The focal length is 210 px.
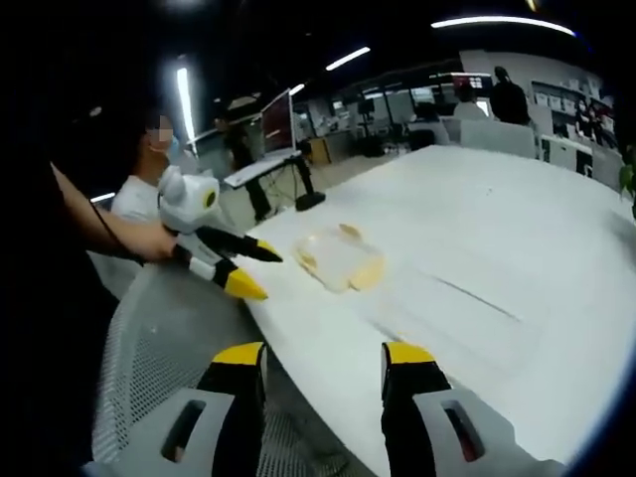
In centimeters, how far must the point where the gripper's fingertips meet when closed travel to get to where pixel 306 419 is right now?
13.0

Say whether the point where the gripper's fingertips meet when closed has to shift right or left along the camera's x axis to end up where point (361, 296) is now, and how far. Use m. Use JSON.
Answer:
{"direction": "right", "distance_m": 0.045}

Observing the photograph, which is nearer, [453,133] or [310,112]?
[453,133]

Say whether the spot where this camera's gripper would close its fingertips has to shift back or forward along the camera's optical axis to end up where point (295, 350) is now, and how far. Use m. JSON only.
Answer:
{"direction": "forward", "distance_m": 0.109}

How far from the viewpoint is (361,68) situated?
11.309ft

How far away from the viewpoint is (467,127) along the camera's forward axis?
0.807 metres

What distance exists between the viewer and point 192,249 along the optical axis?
225 mm

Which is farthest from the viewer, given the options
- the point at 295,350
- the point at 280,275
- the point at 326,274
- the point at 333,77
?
the point at 333,77

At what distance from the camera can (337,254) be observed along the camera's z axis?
0.380 metres

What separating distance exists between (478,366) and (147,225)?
44.1cm

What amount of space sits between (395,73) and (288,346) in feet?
16.959

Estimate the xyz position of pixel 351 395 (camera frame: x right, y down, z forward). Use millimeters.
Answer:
(30, 150, 171)

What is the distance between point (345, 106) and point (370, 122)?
2.294 ft

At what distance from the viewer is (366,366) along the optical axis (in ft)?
0.639

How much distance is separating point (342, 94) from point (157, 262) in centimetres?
517.4

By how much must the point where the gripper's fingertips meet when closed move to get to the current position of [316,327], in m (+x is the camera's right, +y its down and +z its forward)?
(-0.017, 0.051, 0.132)

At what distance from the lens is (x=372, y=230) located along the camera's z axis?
42.1 centimetres

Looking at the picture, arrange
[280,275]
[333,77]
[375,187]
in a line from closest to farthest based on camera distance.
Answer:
[280,275], [375,187], [333,77]

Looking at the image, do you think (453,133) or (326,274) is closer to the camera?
(326,274)

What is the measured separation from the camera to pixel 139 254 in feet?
0.702

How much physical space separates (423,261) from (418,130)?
13.926 feet

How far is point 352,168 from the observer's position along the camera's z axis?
3.871m

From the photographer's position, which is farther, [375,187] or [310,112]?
[310,112]

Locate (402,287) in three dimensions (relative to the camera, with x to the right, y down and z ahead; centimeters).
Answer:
(11.3, 5.8, 27.2)

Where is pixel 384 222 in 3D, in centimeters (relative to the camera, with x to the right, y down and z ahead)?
(13.4, -5.0, 43.3)

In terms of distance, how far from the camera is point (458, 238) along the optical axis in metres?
0.314

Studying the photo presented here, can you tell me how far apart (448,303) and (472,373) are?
0.099 m
